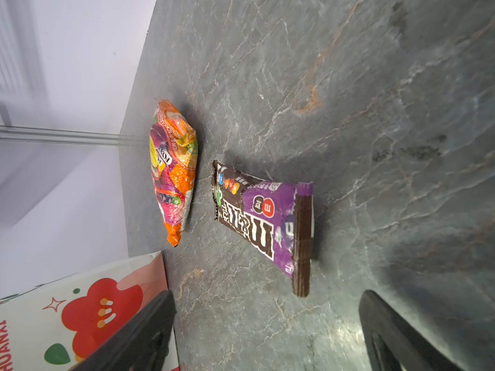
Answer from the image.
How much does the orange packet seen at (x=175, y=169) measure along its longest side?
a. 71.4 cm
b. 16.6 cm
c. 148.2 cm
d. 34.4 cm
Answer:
b
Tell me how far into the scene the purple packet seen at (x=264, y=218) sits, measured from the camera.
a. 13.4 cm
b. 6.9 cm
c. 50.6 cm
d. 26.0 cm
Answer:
a
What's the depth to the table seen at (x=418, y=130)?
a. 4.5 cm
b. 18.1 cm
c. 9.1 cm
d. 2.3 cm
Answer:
c
